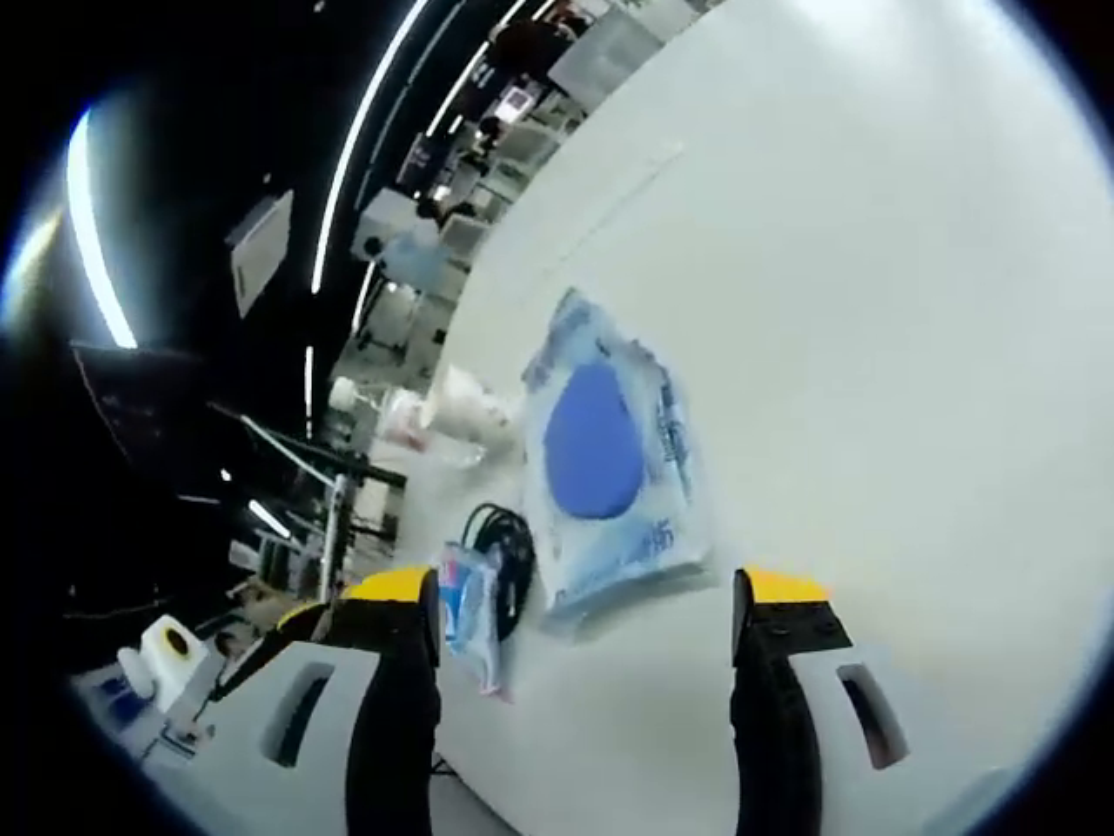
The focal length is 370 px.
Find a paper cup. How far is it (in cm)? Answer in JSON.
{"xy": [462, 410], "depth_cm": 30.2}
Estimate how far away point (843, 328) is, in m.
0.121
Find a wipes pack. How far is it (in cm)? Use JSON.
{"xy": [658, 532], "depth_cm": 14.9}
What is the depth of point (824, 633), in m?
0.060
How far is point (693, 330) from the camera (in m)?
0.198
